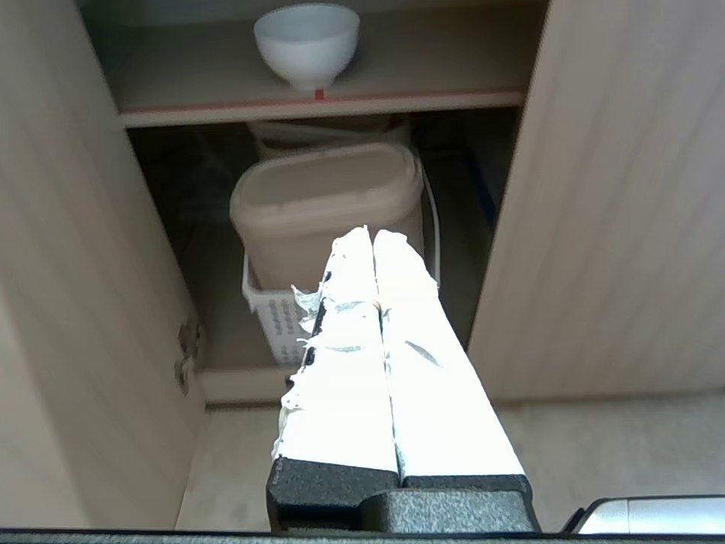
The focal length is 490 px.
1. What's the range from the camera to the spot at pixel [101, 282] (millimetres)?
474 mm
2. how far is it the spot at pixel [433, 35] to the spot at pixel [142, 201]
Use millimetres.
415 mm
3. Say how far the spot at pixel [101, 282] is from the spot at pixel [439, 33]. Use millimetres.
504 mm
